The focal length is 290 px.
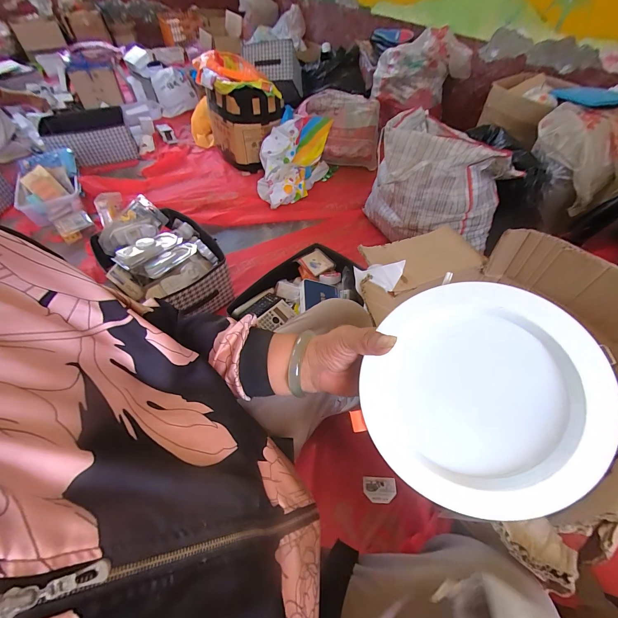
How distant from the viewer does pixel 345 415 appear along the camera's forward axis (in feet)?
2.725

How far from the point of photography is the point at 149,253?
3.191 feet

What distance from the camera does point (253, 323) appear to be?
0.359 m

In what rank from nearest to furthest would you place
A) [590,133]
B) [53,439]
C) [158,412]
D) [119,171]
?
1. [53,439]
2. [158,412]
3. [590,133]
4. [119,171]

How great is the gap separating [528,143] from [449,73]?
616 mm

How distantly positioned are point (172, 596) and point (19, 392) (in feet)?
0.425

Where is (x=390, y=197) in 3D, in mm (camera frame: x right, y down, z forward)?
(312, -427, 1125)

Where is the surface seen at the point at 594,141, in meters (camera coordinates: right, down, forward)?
(1.090, -0.639, 1.123)

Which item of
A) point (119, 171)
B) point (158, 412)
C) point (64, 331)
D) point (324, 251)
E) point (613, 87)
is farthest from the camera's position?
point (119, 171)

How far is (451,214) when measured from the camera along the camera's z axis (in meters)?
0.992

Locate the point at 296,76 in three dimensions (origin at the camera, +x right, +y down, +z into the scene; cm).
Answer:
(-9.5, -174.7, 221.0)

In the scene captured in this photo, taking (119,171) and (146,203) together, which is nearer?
(146,203)

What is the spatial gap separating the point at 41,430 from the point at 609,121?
71.15 inches

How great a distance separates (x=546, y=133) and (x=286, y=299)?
1231 millimetres

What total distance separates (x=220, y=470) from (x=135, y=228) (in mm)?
1077

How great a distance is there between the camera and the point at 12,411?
0.137 m

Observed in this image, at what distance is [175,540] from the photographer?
0.169 meters

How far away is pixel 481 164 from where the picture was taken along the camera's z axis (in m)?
0.942

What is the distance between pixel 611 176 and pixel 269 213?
149.4cm

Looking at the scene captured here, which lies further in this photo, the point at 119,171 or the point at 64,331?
the point at 119,171

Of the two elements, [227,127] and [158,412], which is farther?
[227,127]

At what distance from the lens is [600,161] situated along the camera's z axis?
1159 millimetres

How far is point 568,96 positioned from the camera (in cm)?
126.4
